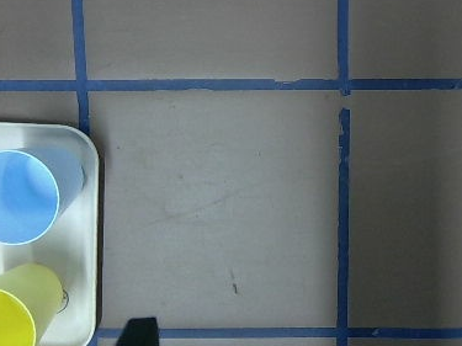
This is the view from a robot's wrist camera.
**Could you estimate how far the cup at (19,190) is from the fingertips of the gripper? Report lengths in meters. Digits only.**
0.423

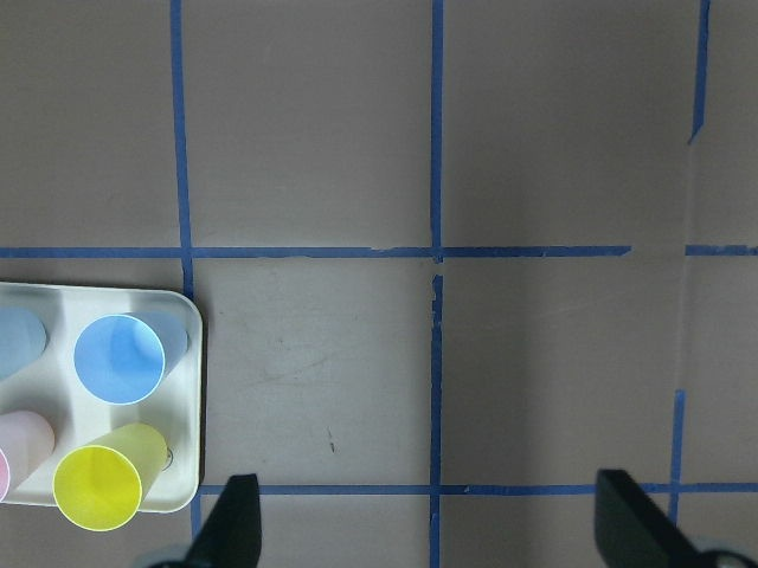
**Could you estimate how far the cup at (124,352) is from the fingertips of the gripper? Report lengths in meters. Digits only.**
0.425

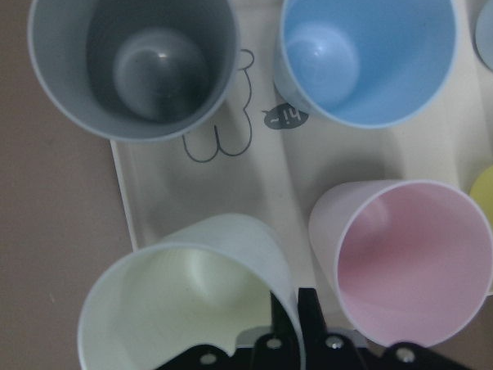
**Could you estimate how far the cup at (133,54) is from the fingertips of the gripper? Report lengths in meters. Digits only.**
0.161

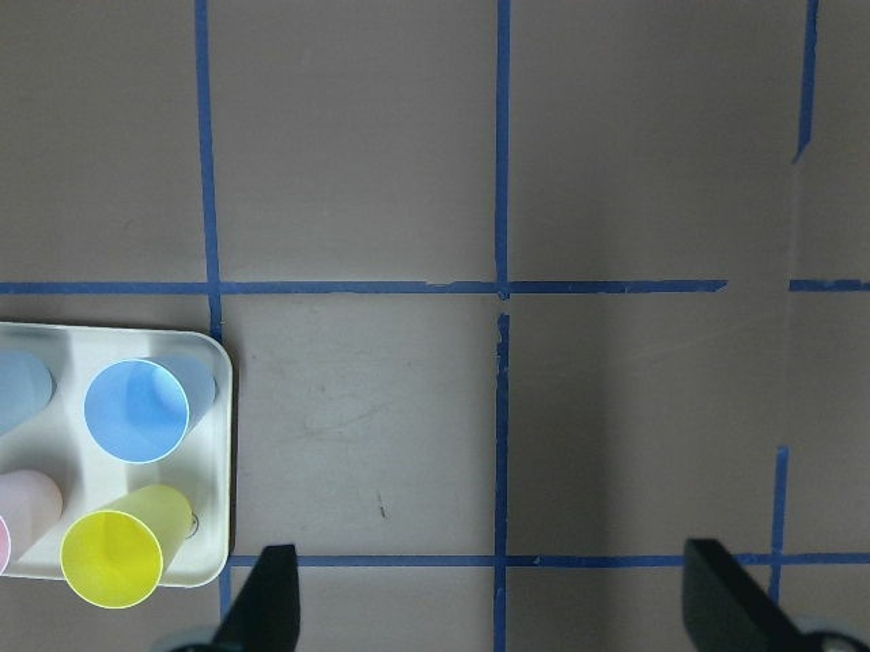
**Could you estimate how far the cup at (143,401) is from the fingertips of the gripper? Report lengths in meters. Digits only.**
0.423

